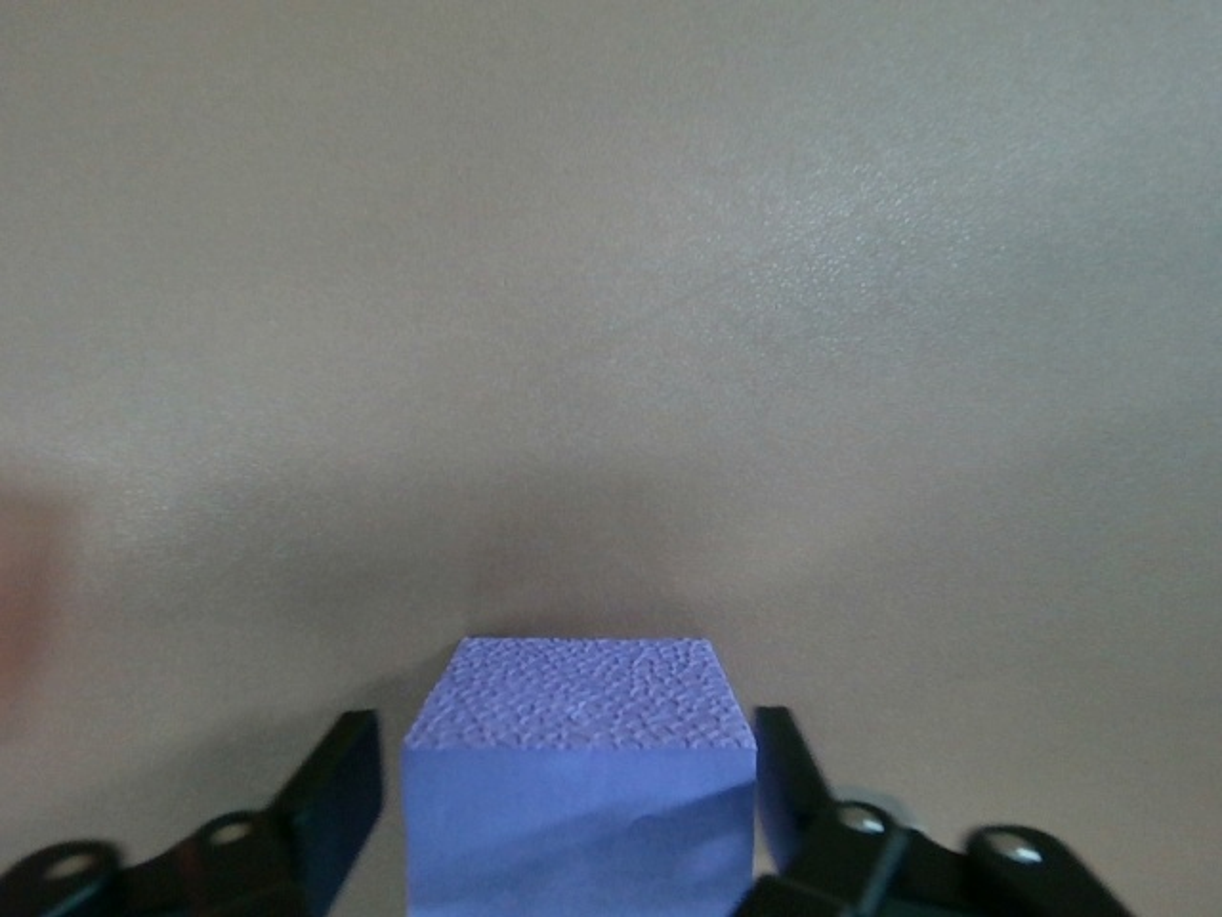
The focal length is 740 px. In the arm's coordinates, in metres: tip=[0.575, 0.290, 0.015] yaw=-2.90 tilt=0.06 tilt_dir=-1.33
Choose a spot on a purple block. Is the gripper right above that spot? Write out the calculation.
Purple block: pixel (579, 772)
Where the gripper would land: (566, 730)
Gap right in the image: about 0.004 m
Gap up in the image: about 0.009 m (measured in the arm's xy plane; from this camera angle, the point appears below the landing spot)
Image right, in the arm's axes = (cos(yaw), sin(yaw)) = (cos(-2.90), sin(-2.90)) = (-0.971, -0.239)
Image up, in the arm's axes = (-sin(yaw), cos(yaw)) = (0.239, -0.971)
Move = gap right * image right + gap up * image up = 0.004 * (-0.971, -0.239) + 0.009 * (0.239, -0.971) = (-0.002, -0.010) m
Target = tip + move = (0.575, 0.290) + (-0.002, -0.010) = (0.573, 0.280) m
Length of the move = sqrt((-0.002)^2 + (-0.010)^2) = 0.010 m
Lined up (within 0.02 m)? 0.010 < 0.02, so yes
